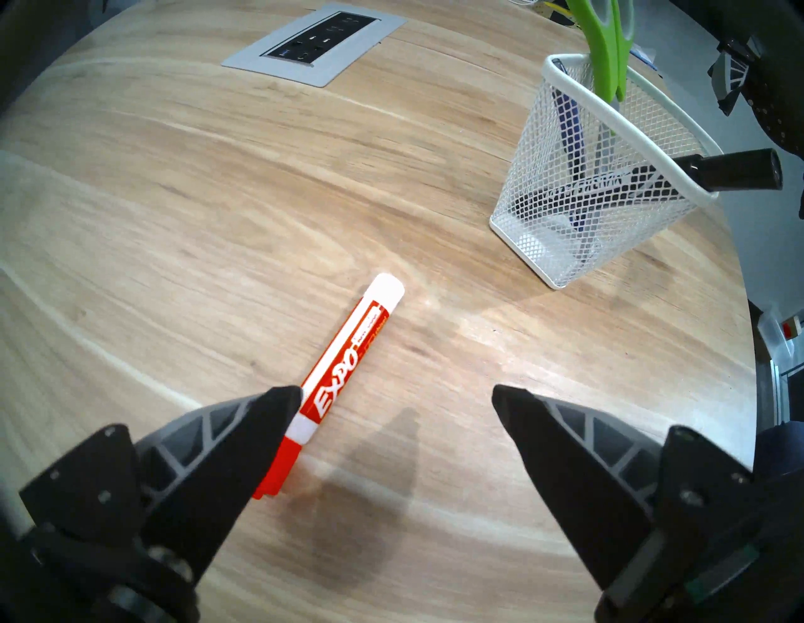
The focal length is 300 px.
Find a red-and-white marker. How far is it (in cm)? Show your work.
Pixel: (347, 369)
Edge pixels: (307, 377), (337, 396)
Size in the image = sqrt((337 - 307)^2 + (396 - 377)^2) = 36 px
True size: about 1.6 cm
Depth = focal length * true size / size in the image = 300 * 1.6 / 36 = 13.3 cm
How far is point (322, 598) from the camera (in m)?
0.11
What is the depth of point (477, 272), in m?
0.20
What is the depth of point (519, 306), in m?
0.19
